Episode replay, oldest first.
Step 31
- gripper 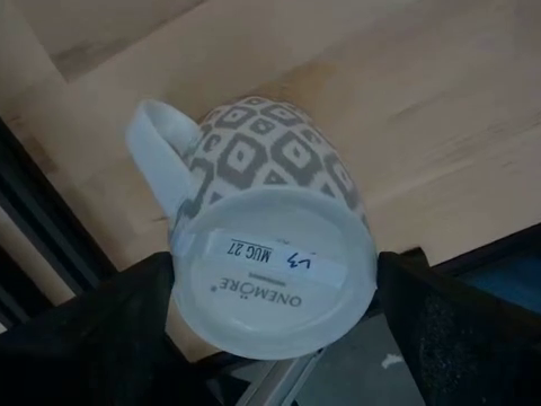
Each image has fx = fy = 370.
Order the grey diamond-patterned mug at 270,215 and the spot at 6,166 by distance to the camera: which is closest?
the grey diamond-patterned mug at 270,215
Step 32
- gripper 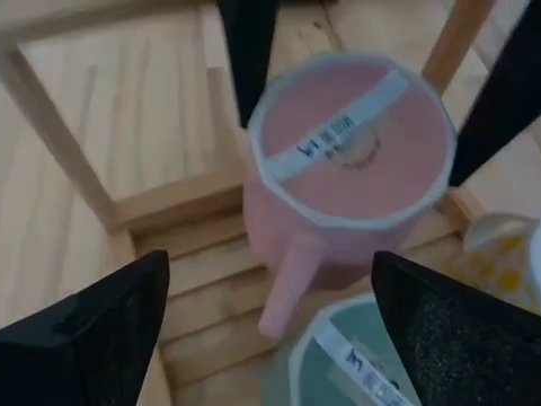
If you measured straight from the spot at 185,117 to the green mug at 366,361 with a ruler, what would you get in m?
0.258 meters
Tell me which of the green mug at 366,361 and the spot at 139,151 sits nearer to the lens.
the green mug at 366,361
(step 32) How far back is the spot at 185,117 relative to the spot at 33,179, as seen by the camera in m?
0.044 meters
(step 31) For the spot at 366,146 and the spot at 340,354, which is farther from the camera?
the spot at 340,354
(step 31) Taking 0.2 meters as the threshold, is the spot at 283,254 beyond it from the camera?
no
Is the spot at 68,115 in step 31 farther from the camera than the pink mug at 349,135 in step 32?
yes
